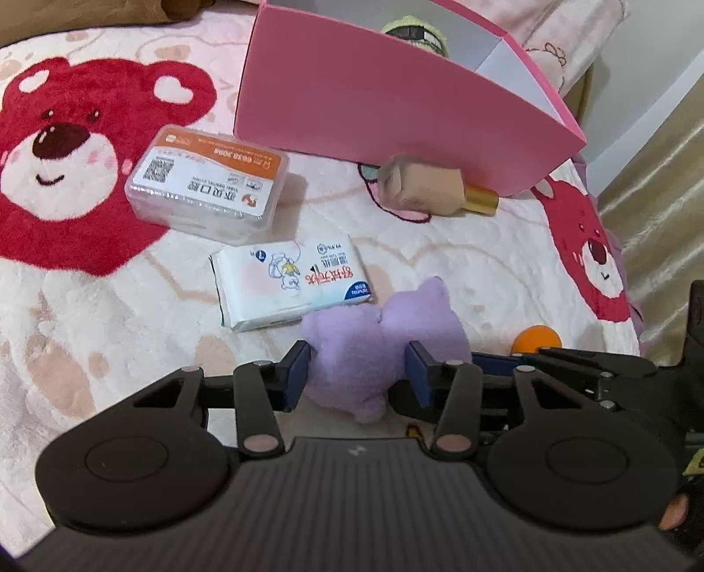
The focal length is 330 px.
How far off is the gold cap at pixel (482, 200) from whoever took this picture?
0.268 m

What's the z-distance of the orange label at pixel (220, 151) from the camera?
0.171 m

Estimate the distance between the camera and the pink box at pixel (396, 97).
0.185 m

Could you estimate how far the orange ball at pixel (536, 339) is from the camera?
0.209 m

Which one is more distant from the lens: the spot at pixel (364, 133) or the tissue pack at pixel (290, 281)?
the spot at pixel (364, 133)

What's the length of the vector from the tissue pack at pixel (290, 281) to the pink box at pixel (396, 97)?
0.131 m

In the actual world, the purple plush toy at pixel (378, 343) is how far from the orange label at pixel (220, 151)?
0.139 m

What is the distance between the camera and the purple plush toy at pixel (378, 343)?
0.153 m

